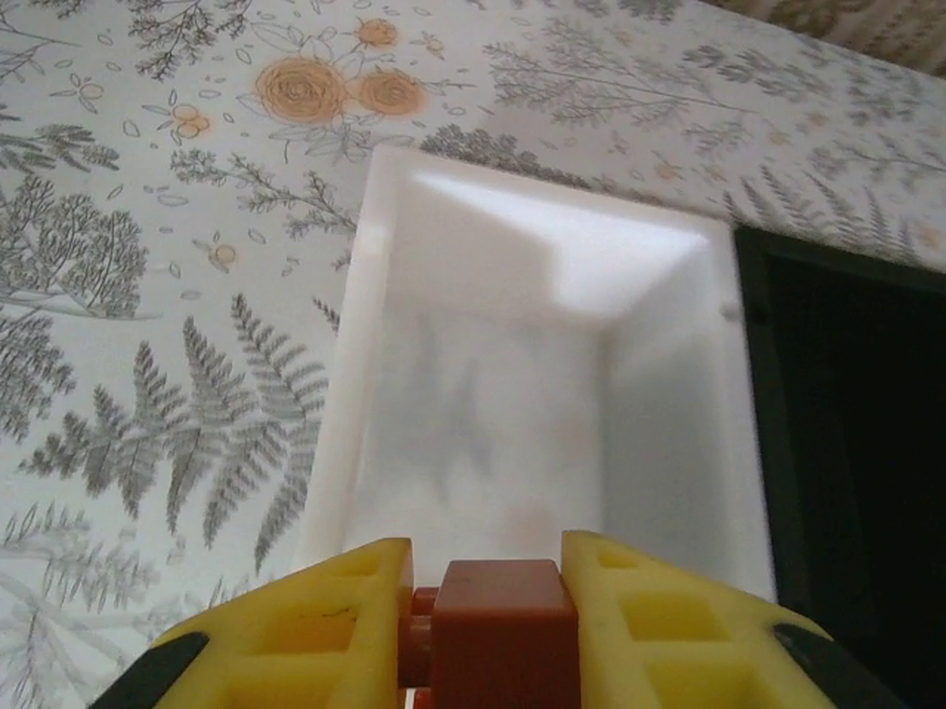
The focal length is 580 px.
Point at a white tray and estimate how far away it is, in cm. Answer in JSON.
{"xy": [540, 377], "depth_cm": 24.0}
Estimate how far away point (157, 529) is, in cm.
18.9
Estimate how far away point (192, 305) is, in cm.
21.8
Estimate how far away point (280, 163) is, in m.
0.250
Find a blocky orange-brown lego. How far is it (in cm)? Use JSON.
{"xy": [504, 619], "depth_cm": 7.1}
